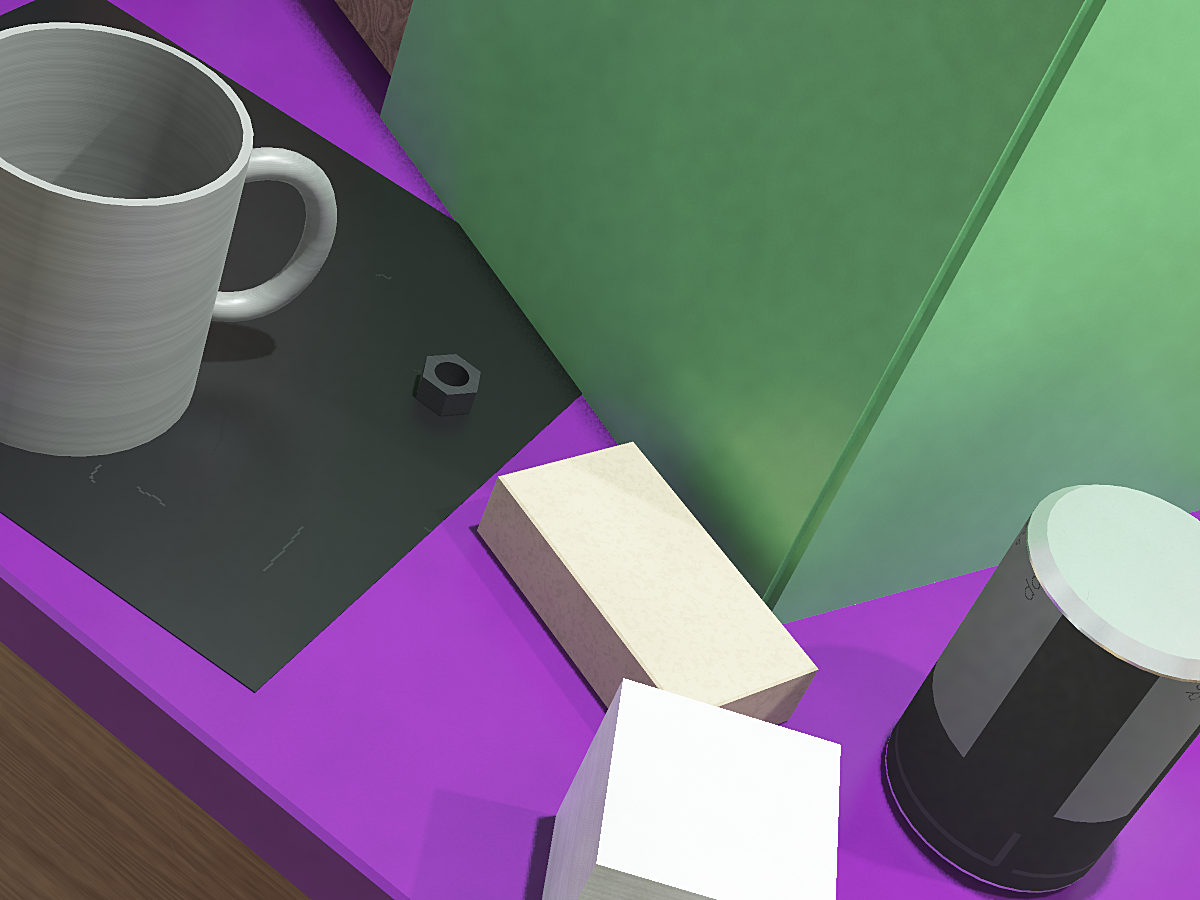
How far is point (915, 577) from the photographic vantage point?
701 mm

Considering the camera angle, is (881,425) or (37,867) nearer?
(881,425)

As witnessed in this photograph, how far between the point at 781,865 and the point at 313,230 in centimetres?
25.9

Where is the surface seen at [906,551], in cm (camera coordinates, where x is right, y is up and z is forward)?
(10.3, -3.4, 68.2)

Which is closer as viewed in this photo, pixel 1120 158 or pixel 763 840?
pixel 763 840

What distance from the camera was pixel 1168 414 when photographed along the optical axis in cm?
71.2

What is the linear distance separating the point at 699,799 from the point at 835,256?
0.571 ft

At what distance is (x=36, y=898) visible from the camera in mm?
1198

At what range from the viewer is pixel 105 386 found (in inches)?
24.06

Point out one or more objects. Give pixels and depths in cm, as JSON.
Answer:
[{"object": "mug", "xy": [119, 263], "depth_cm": 57.8}, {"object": "can", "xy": [1058, 692], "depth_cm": 56.4}]

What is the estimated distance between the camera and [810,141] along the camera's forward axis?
60.5 centimetres

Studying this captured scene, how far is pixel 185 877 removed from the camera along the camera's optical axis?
123.9 cm

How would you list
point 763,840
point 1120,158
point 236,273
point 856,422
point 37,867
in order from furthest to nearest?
point 37,867 → point 236,273 → point 856,422 → point 1120,158 → point 763,840

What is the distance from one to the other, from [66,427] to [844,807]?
0.264 m

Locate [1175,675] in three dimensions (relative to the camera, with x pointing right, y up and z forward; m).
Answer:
(0.155, -0.061, 0.549)

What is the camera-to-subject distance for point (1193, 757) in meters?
0.688

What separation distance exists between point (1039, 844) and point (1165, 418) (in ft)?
0.605

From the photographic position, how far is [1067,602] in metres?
0.555
